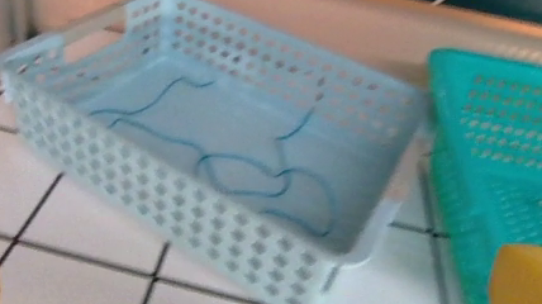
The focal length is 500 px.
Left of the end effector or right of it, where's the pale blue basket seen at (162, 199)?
Left
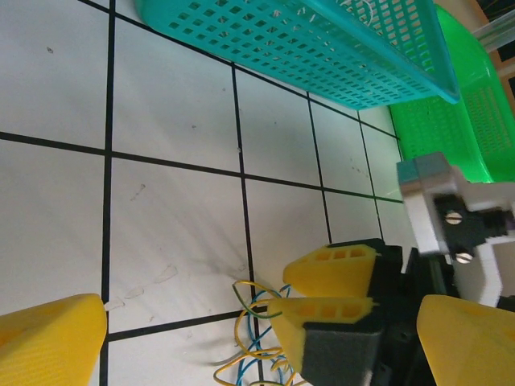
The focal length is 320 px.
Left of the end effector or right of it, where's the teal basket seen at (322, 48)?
Right
